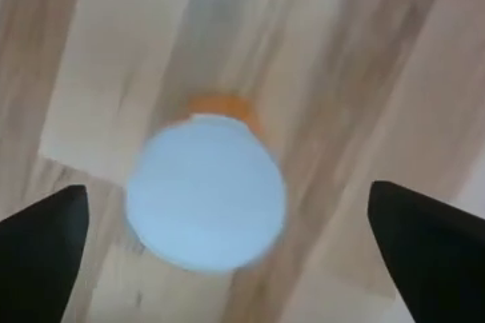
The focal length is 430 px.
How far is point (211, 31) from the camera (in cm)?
17.1
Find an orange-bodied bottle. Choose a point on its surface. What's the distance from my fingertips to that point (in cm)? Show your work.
Where the fingertips would meet: pixel (226, 203), depth: about 11.0 cm
Orange-bodied bottle: pixel (205, 192), depth: about 11.3 cm
Ahead = object depth - fingertip depth = 11.3 - 11.0 = 0.3 cm
Right of the fingertips: about -0.5 cm
Down from the fingertips: about -0.2 cm
Straight-line distance = sqrt(ahead^2 + right^2 + down^2) = sqrt(0.3^2 + (-0.5)^2 + (-0.2)^2) = 0.6 cm
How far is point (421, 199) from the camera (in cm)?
9.2
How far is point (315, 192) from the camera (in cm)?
18.3
